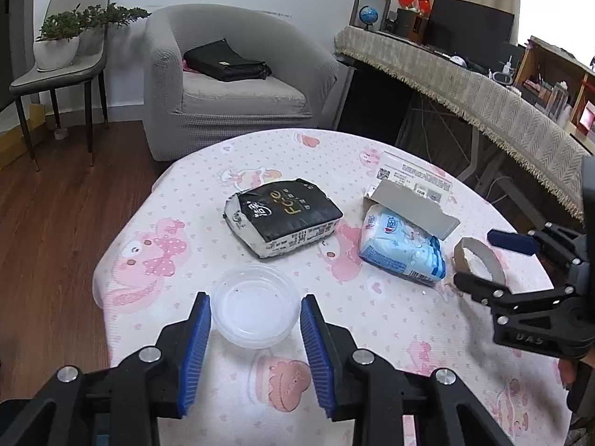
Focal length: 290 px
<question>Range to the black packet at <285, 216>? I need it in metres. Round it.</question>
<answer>0.19 m</answer>
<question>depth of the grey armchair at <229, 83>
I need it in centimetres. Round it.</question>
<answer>99 cm</answer>
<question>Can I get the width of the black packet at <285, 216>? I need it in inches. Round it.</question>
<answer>3 in</answer>
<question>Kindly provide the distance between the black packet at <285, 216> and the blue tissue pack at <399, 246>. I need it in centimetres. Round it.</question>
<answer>9 cm</answer>
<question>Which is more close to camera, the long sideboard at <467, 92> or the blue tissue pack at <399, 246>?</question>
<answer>the blue tissue pack</answer>
